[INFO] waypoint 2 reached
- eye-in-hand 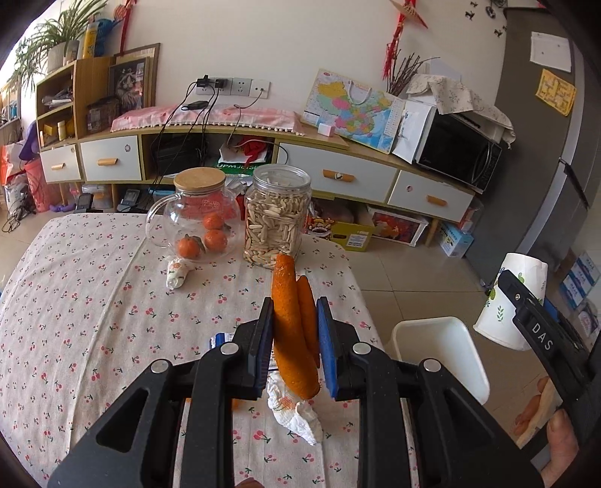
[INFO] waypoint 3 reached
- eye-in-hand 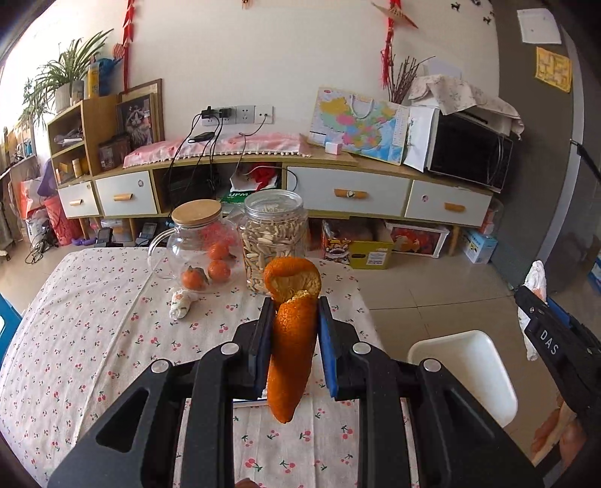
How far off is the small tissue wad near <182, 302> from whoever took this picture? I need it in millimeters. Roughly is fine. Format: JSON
{"answer_mm": 317}
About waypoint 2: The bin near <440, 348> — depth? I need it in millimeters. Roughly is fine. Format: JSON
{"answer_mm": 456}
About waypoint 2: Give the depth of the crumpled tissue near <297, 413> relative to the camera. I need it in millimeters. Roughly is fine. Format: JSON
{"answer_mm": 192}
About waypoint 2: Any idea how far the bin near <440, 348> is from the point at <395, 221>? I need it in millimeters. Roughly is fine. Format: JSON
{"answer_mm": 704}
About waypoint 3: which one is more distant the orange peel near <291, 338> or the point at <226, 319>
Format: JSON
{"answer": "point at <226, 319>"}
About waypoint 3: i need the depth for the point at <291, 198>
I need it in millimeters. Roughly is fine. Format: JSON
{"answer_mm": 333}
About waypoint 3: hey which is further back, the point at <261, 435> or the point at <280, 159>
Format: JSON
{"answer": "point at <280, 159>"}
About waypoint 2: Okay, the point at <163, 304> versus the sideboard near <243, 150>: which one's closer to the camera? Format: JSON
{"answer": "point at <163, 304>"}
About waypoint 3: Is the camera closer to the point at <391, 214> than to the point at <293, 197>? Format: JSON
{"answer": false}
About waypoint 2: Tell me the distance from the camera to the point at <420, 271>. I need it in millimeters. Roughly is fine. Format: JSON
{"answer_mm": 964}
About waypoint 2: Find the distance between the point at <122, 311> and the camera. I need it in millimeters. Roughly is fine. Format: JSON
{"answer_mm": 258}
